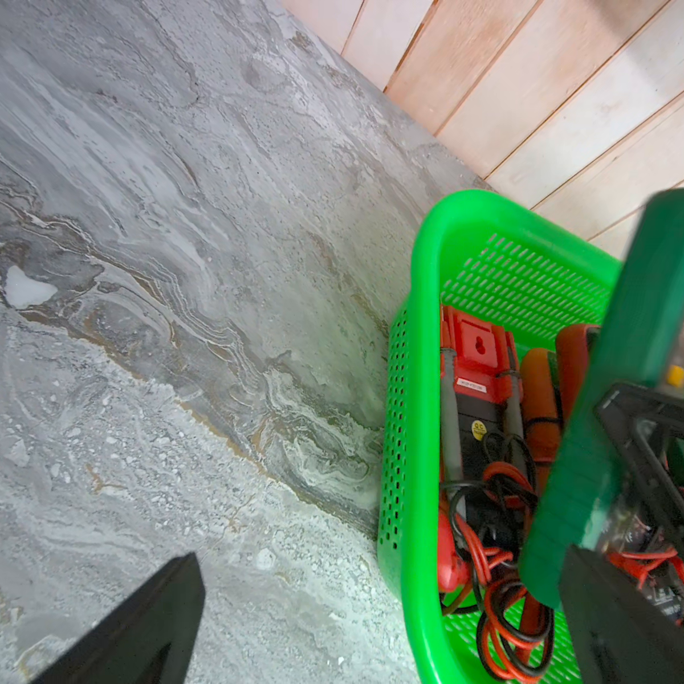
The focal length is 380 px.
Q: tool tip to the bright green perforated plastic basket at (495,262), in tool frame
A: The move is 8.0 centimeters right, 1.7 centimeters up and 20.5 centimeters forward.
